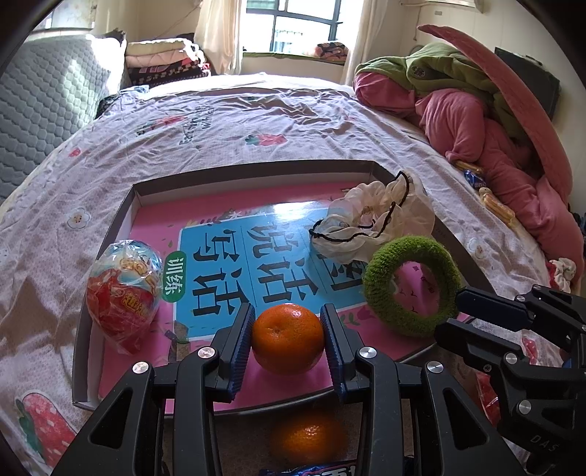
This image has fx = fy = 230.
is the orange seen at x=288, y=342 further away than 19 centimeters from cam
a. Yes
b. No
b. No
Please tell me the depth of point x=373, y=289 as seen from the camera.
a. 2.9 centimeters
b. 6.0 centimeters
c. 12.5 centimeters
c. 12.5 centimeters
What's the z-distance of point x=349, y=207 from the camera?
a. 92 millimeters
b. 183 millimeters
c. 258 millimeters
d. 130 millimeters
b. 183 millimeters
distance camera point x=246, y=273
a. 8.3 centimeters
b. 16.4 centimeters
b. 16.4 centimeters
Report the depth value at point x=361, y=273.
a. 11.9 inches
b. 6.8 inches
b. 6.8 inches
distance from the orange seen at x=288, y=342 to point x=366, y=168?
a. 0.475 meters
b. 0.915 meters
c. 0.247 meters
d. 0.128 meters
c. 0.247 meters
